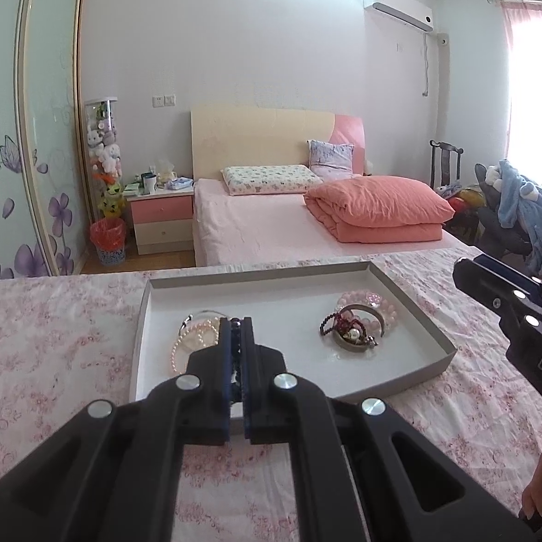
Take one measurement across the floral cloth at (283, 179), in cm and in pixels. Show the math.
True span ≈ 66.7 cm
Endpoints: (224, 181), (320, 178)
Span in the image = √((320 - 224)² + (181 - 178)²) = 96 px
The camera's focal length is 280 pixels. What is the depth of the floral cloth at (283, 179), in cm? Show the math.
Distance = focal length · true span / span in the image = 280 · 66.7 / 96 = 194.5 cm
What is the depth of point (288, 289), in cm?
38.3
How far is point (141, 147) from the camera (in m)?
2.020
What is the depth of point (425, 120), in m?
2.280
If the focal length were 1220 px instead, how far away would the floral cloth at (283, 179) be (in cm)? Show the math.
Distance = focal length · true span / span in the image = 1220 · 66.7 / 96 = 847.6 cm
